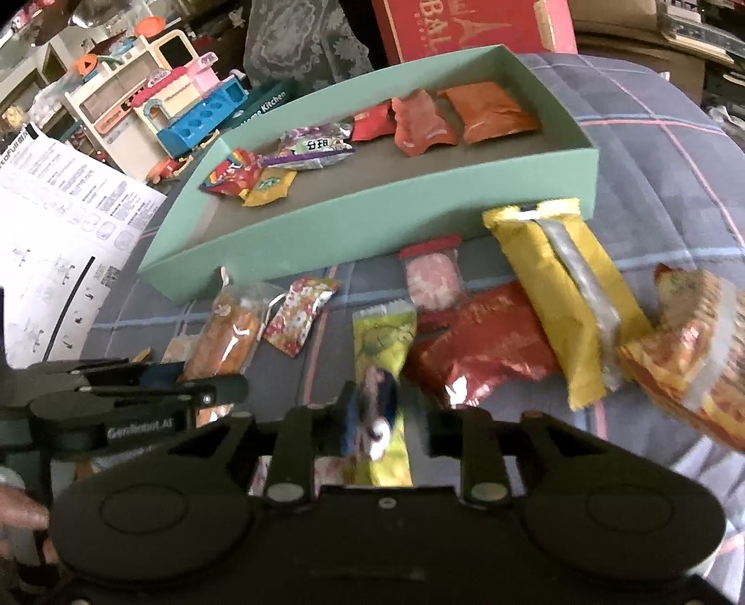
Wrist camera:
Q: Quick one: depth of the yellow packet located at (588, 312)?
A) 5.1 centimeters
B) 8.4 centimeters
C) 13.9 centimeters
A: C
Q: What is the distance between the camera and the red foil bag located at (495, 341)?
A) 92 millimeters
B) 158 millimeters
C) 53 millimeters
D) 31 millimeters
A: B
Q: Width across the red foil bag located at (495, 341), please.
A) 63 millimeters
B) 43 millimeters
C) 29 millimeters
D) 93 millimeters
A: B
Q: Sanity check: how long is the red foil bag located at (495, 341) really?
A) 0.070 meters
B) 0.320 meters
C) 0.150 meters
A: A
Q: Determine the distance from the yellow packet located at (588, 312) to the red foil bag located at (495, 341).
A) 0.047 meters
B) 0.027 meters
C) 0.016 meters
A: A
